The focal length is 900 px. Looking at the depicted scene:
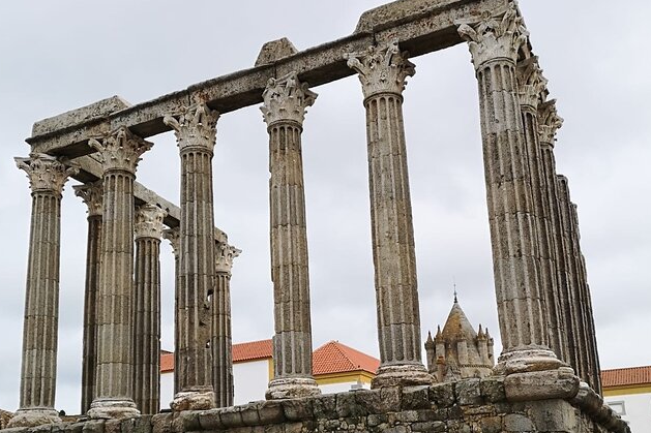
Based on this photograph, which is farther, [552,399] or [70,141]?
[70,141]

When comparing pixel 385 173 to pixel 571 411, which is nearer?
pixel 571 411

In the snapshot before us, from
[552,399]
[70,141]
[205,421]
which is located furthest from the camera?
[70,141]

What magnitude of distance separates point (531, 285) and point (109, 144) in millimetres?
10052

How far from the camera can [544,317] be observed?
14287mm

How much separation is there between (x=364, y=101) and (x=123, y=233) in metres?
6.07

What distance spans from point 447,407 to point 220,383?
33.9 ft

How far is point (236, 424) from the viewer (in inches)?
609

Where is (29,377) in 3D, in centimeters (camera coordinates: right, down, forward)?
(-634, 346, 1913)

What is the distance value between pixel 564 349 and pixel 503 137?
3740mm

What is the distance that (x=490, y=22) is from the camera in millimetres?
15767

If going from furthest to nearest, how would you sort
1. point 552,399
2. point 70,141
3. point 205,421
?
1. point 70,141
2. point 205,421
3. point 552,399

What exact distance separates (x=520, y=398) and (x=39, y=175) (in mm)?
12509

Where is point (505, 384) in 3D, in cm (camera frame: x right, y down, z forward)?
(264, 248, 1326)

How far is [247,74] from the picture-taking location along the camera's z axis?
727 inches

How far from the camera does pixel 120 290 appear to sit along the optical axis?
18685mm

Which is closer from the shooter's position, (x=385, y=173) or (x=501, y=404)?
(x=501, y=404)

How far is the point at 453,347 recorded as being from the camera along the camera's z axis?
45.8 metres

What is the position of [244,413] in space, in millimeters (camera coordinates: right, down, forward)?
(-1381, 3380, 15357)

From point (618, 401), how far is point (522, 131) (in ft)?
132

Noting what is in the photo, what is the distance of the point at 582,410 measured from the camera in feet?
45.9

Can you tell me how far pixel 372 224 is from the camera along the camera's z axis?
52.7 feet

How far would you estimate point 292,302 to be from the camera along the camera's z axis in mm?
16416
